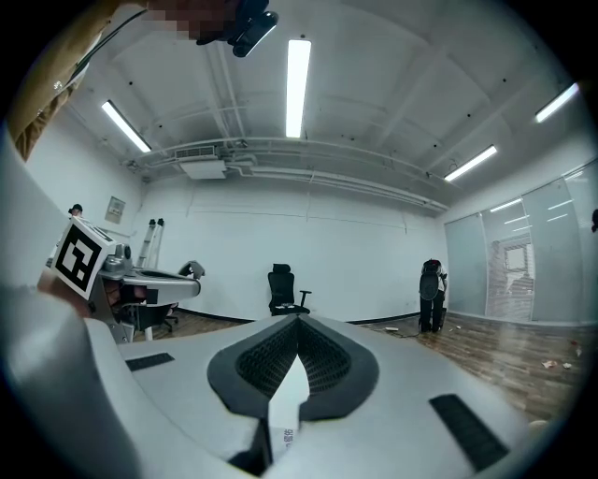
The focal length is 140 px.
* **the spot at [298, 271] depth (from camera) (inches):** 99
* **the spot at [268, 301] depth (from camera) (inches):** 93
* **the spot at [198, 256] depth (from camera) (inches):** 92
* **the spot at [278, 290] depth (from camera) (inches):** 87
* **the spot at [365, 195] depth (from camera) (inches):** 115
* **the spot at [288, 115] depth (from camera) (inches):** 49
